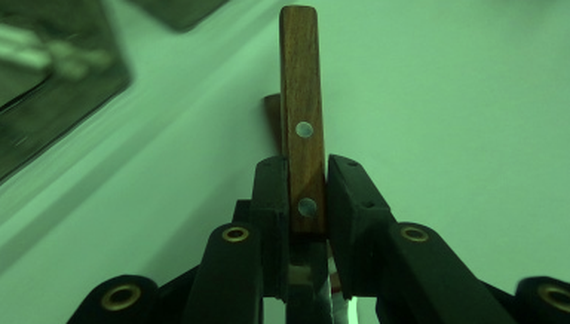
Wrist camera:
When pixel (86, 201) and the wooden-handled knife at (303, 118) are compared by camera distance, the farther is pixel (86, 201).
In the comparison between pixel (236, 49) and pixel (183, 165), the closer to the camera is pixel (183, 165).
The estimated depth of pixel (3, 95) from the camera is 11.6 centimeters.
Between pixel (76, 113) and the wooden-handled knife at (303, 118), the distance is 11.5 centimeters.
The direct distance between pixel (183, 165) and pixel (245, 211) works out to 7.7 centimeters.
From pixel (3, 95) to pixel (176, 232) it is 8.2 centimeters.
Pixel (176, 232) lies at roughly 13.8 centimeters from the camera.
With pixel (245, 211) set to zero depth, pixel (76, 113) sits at 6.3 centimeters.
